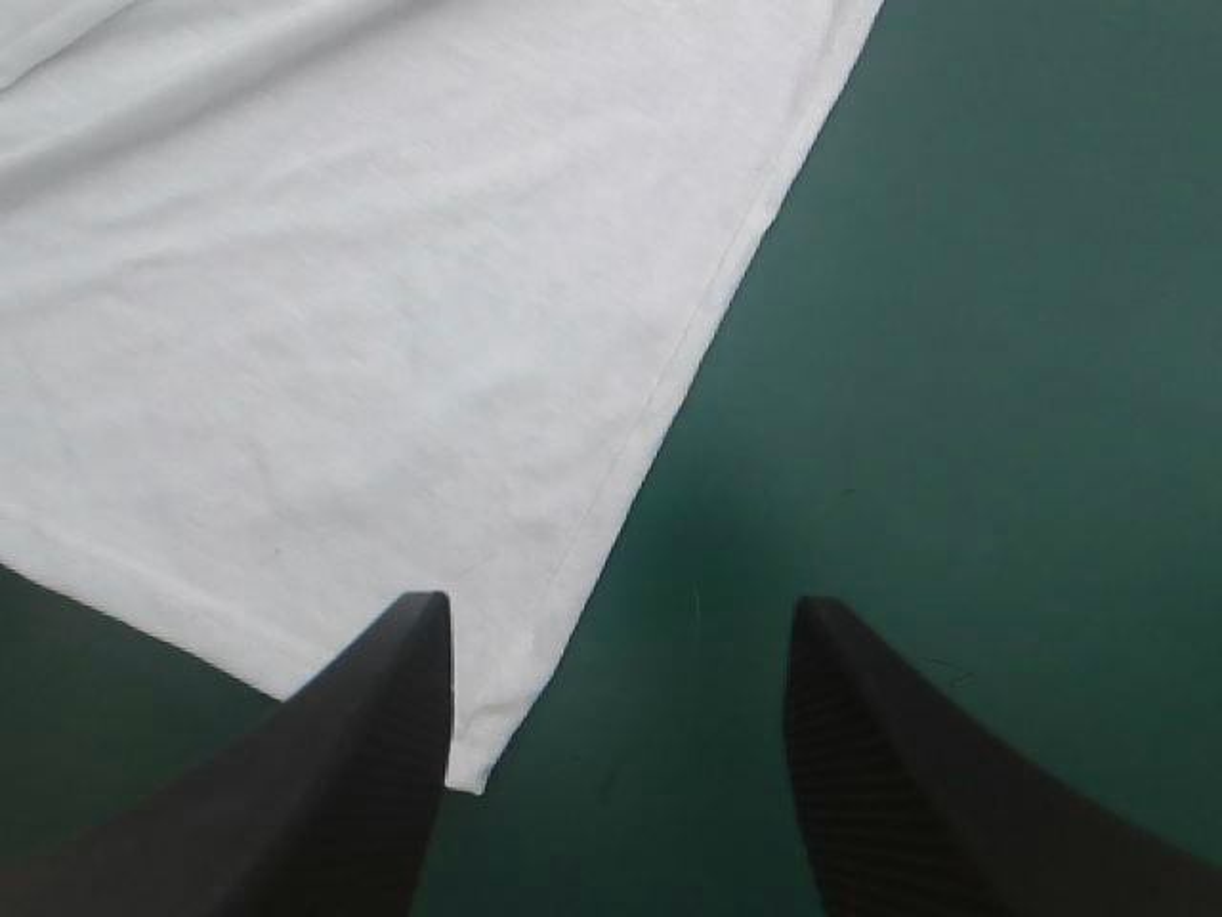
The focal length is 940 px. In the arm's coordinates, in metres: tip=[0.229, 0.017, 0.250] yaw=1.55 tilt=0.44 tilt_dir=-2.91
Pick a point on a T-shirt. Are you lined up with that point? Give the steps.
T-shirt: pixel (365, 287)
Spot straight below the gripper: (672, 553)
Error right in the image ≈ -0.099 m
Error up in the image ≈ 0.082 m
Image right, in the arm's axes = (cos(yaw), sin(yaw)) = (cos(1.55), sin(1.55)) = (0.021, 1.000)
Image up, in the arm's axes = (-sin(yaw), cos(yaw)) = (-1.000, 0.021)
Move = error right × image right + error up × image up = -0.099 × (0.021, 1.000) + 0.082 × (-1.000, 0.021) = (-0.084, -0.097) m
Goal = tip + move = (0.229, 0.017) + (-0.084, -0.097) = (0.145, -0.080) m
Length of the move = √((-0.084)² + (-0.097)²) = 0.128 m
Lined up (within 0.02 m)? 0.128 ≥ 0.02, so no
